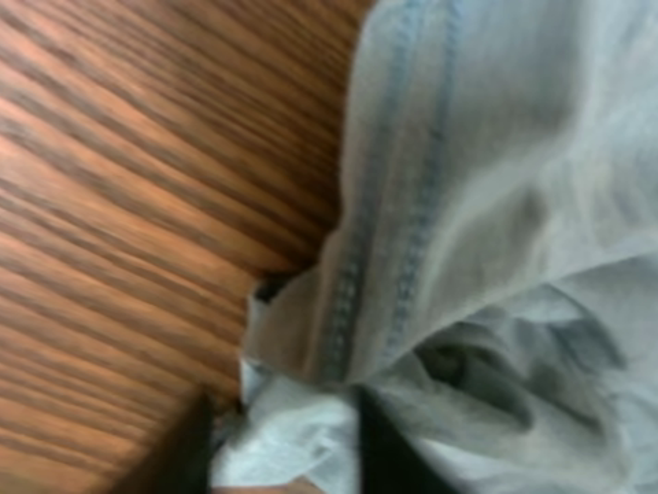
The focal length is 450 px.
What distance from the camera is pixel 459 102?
7.0cm

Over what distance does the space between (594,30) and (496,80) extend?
22 mm

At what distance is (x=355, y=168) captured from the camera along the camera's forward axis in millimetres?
72

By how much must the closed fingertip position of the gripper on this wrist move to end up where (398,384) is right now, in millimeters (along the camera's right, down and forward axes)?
(23, -8, -8)

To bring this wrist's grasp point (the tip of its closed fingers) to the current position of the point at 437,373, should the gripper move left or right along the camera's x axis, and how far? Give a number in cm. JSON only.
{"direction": "right", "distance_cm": 3.3}

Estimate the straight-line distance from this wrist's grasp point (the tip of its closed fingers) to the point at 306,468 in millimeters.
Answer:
29

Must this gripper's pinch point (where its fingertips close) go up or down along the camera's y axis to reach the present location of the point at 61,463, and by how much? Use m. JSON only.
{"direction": "down", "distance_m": 0.028}

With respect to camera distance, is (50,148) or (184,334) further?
(184,334)

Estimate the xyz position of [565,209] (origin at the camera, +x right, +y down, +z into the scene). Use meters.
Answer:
(0.043, -0.007, 0.086)

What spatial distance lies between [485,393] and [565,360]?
26 millimetres

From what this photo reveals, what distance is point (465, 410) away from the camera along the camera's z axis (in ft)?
0.316

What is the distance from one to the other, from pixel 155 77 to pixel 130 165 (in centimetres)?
1.7

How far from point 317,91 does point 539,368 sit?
0.269ft

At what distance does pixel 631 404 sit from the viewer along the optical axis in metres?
0.129

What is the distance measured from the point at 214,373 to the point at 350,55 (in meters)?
0.082

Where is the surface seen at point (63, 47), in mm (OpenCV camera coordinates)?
(-42, -32, 67)

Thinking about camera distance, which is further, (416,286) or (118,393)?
(118,393)

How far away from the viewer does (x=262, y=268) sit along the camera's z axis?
9.9cm

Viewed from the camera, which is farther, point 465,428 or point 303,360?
point 465,428

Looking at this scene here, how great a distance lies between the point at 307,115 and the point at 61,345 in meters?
0.076

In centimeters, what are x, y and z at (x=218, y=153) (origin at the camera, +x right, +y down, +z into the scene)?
(-2.1, -1.8, 8.2)

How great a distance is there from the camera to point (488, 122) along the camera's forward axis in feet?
0.230

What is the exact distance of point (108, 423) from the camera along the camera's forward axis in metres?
0.115

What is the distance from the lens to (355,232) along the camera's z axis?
71 millimetres

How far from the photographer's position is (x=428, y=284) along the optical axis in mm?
70
